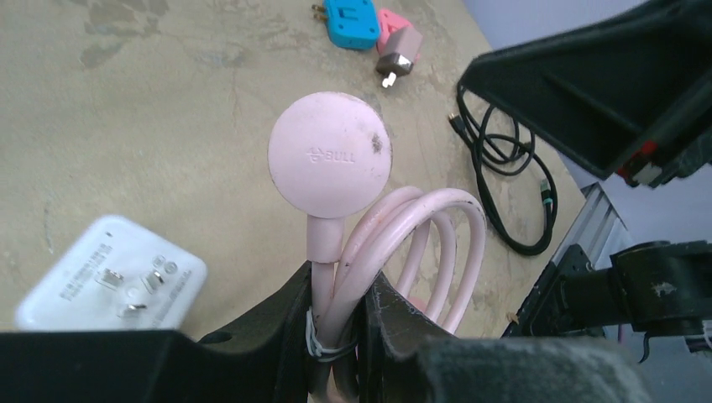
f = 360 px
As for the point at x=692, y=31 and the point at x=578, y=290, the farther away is the point at x=578, y=290.
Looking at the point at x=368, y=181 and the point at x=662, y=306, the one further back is the point at x=662, y=306.
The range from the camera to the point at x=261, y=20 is 33.7 cm.
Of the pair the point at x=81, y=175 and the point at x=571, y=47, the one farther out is the point at x=81, y=175.
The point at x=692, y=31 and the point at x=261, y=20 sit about 31.7 cm from each other.
